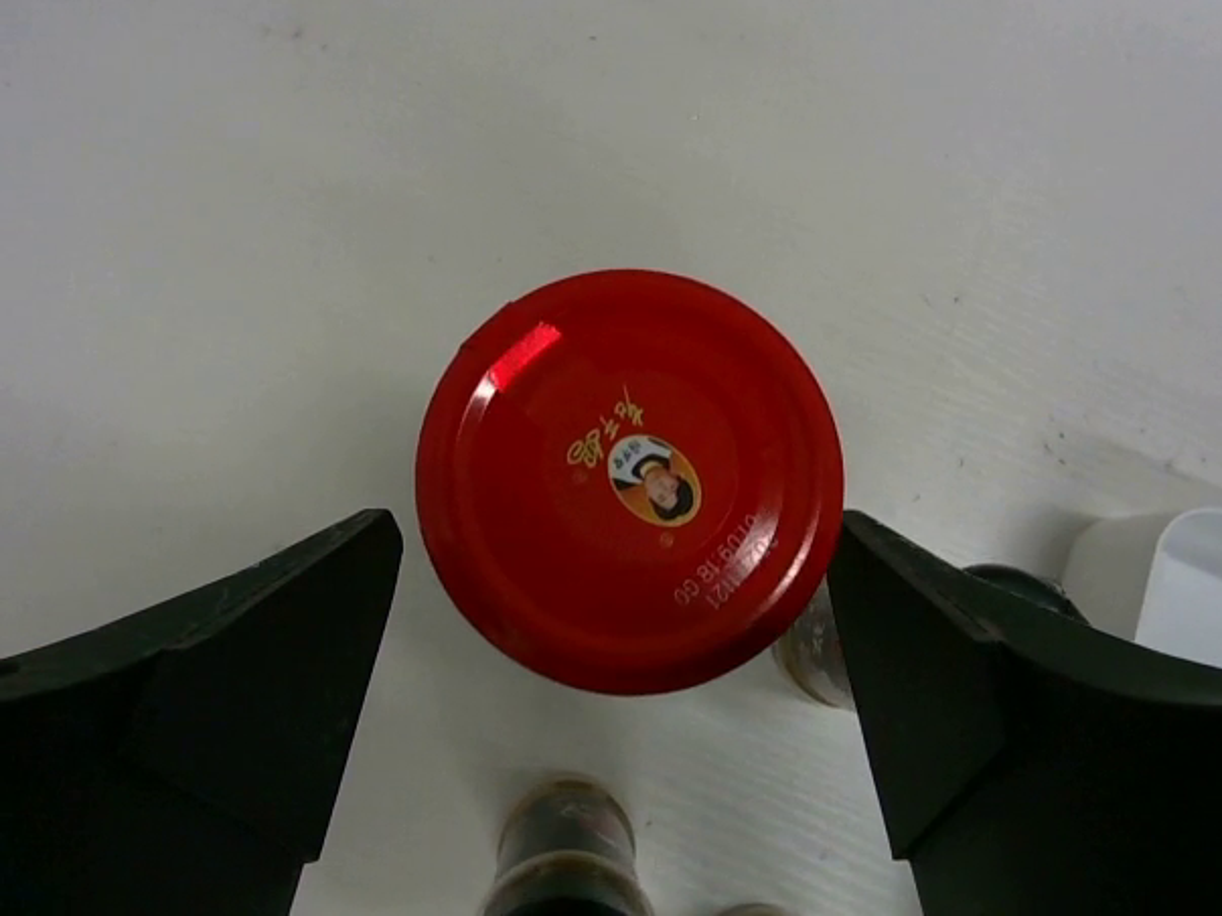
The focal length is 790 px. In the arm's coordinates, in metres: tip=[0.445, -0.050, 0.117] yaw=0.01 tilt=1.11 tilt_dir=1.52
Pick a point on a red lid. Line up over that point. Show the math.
Red lid: pixel (629, 471)
Going straight down, the gripper lands at: (608, 528)
Error right in the image ≈ 0.001 m
Error up in the image ≈ 0.005 m
Image right, in the arm's axes = (cos(yaw), sin(yaw)) = (cos(0.01), sin(0.01)) = (1.000, 0.010)
Image up, in the arm's axes = (-sin(yaw), cos(yaw)) = (-0.010, 1.000)
Move = error right · image right + error up · image up = 0.001 · (1.000, 0.010) + 0.005 · (-0.010, 1.000) = (0.001, 0.005) m
Goal = tip + move = (0.445, -0.050) + (0.001, 0.005) = (0.446, -0.045) m
Length of the move = √(0.001² + 0.005²) = 0.005 m
Already lined up (within 0.02 m)? 0.005 < 0.02, so yes
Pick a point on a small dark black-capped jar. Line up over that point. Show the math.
Small dark black-capped jar: pixel (564, 860)
Going straight down, the gripper lands at: (608, 528)
Error right in the image ≈ -0.007 m
Error up in the image ≈ -0.064 m
Image right, in the arm's axes = (cos(yaw), sin(yaw)) = (cos(0.01), sin(0.01)) = (1.000, 0.010)
Image up, in the arm's axes = (-sin(yaw), cos(yaw)) = (-0.010, 1.000)
Move = error right · image right + error up · image up = -0.007 · (1.000, 0.010) + (-0.064) · (-0.010, 1.000) = (-0.006, -0.064) m
Goal = tip + move = (0.445, -0.050) + (-0.006, -0.064) = (0.439, -0.114) m
Length of the move = √((-0.006)² + (-0.064)²) = 0.064 m
Already lined up (within 0.02 m)? 0.064 ≥ 0.02, so no
